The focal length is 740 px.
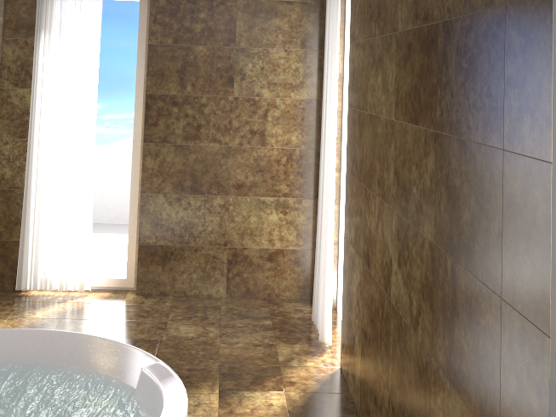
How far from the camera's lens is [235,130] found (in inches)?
210

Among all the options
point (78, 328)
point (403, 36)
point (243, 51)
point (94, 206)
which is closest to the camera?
point (403, 36)

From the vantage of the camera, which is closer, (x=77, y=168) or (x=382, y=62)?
(x=382, y=62)

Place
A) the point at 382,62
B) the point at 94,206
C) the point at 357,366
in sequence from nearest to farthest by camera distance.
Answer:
the point at 382,62, the point at 357,366, the point at 94,206

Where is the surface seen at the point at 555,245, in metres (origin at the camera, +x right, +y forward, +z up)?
(0.58, 1.62, -0.07)

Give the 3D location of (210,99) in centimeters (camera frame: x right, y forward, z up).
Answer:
(-48, 529, 77)

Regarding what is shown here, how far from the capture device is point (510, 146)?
181cm

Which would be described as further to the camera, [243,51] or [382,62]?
[243,51]

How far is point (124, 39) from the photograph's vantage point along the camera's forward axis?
67.4 feet

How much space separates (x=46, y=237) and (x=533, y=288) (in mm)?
4259

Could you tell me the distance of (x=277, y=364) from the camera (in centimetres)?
440

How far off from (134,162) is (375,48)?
2.58m

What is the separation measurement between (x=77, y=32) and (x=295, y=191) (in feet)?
6.38

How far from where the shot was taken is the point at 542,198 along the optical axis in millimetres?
1641

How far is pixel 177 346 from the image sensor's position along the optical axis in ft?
13.9

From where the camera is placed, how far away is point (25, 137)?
5244 millimetres

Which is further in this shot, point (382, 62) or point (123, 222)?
point (123, 222)

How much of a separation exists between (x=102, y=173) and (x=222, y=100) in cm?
300

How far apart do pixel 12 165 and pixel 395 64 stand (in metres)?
3.31

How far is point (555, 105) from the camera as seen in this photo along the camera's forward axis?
5.14ft

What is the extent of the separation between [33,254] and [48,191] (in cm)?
45

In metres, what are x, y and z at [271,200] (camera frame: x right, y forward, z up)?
(-0.05, 5.44, 0.06)

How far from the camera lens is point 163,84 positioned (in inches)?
206
